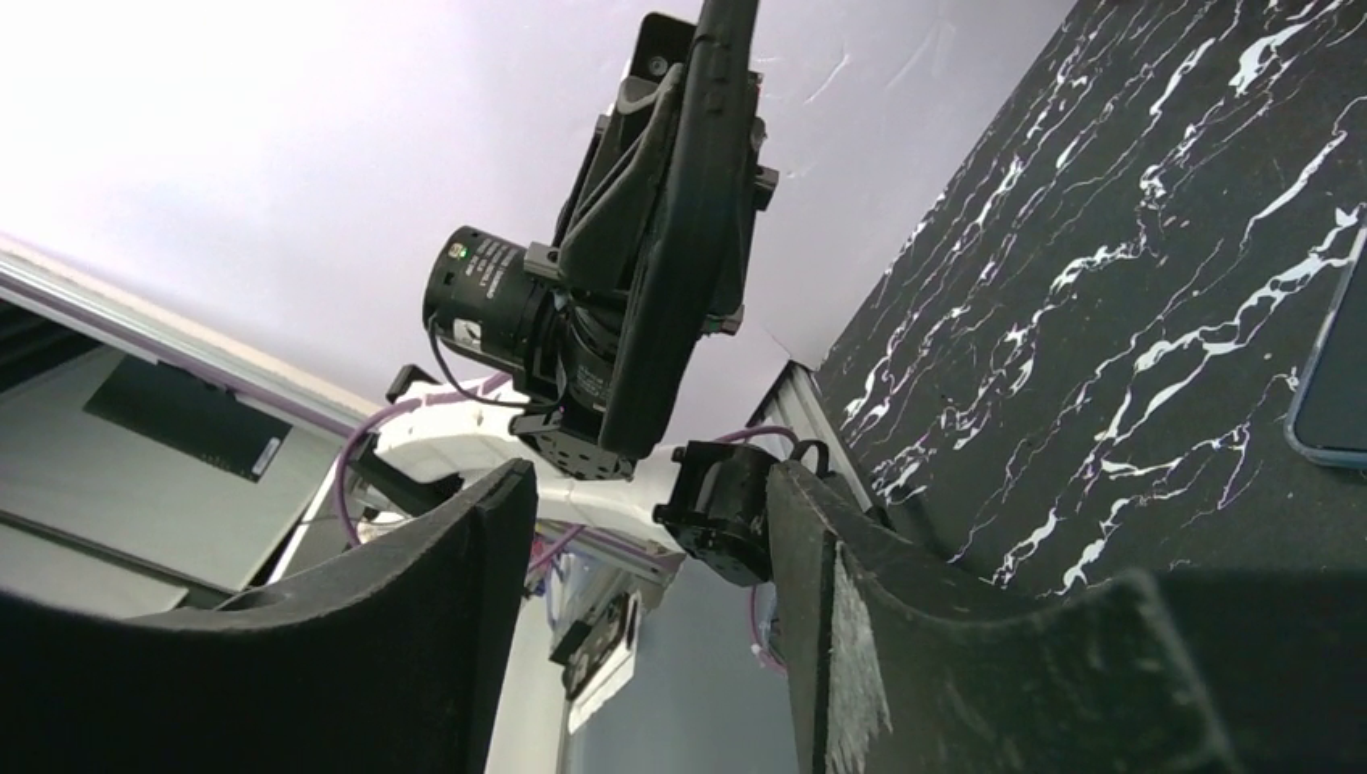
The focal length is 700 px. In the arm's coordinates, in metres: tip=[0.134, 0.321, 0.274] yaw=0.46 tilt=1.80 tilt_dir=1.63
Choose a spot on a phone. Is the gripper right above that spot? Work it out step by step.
Phone: pixel (1325, 420)
Going straight down, the gripper lands at: (648, 476)
Offset right in the picture ≈ 0.100 m
Offset up in the picture ≈ 0.107 m
Picture right, in the arm's axes = (cos(yaw), sin(yaw)) = (cos(0.46), sin(0.46)) = (0.896, 0.444)
Picture up, in the arm's axes = (-sin(yaw), cos(yaw)) = (-0.444, 0.896)
Move = offset right × picture right + offset up × picture up = 0.100 × (0.896, 0.444) + 0.107 × (-0.444, 0.896) = (0.042, 0.140) m
Target = tip + move = (0.134, 0.321) + (0.042, 0.140) = (0.176, 0.461) m
Distance to move = √(0.042² + 0.140²) = 0.146 m
Lined up (within 0.02 m)? 0.146 ≥ 0.02, so no
